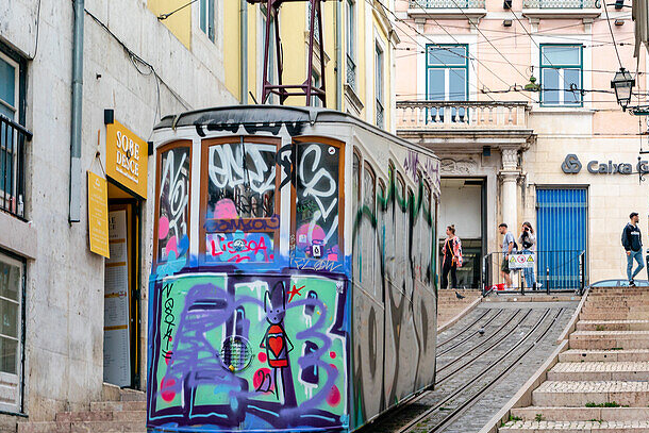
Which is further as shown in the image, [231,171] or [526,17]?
[526,17]

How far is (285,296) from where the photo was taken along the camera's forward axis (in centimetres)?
1442

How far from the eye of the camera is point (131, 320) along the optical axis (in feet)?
71.2

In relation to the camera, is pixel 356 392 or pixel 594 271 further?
pixel 594 271

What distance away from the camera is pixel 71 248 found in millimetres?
18800

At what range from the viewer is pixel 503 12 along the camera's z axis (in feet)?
154

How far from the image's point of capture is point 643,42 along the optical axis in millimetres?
7933

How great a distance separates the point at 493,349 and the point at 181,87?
7703 millimetres

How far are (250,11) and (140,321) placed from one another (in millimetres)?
8952

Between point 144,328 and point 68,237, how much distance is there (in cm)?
326

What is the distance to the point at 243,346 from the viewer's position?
14.4 meters

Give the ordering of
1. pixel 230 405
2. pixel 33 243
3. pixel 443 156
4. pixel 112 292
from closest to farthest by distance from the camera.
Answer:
pixel 230 405
pixel 33 243
pixel 112 292
pixel 443 156

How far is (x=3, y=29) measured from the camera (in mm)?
16726

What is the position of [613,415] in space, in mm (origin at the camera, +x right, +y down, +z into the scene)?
(2990, 2059, 16436)

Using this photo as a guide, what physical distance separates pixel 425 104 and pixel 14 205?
1118 inches

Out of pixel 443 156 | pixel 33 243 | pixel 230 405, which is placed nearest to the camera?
pixel 230 405

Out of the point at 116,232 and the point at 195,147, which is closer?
the point at 195,147

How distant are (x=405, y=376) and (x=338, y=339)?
365 centimetres

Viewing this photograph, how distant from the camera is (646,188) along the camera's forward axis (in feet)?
149

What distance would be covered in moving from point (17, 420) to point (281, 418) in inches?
148

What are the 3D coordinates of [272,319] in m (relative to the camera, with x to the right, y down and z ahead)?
(-0.47, 0.95, 14.42)

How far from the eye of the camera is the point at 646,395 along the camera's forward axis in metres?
17.7

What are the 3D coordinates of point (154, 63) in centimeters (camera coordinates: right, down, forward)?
(-245, -221, 2253)
